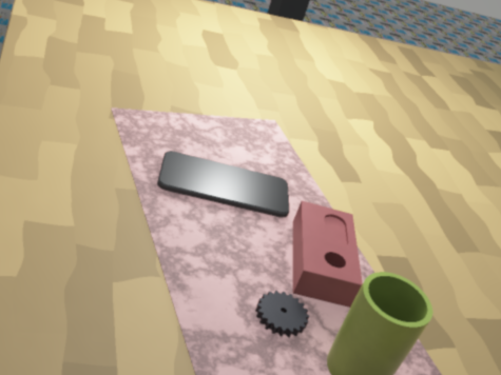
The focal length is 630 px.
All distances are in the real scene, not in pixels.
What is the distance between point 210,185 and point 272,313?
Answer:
19.4 cm
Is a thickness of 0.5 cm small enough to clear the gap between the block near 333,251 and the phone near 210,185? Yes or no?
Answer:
yes
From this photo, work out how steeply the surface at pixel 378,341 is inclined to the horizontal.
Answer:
90°
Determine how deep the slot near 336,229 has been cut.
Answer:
0.4 cm
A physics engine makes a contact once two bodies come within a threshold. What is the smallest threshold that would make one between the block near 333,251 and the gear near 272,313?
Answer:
1.2 cm
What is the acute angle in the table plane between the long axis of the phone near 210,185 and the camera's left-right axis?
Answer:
1°
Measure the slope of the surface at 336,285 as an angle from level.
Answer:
90°
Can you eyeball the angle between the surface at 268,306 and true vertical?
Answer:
90°
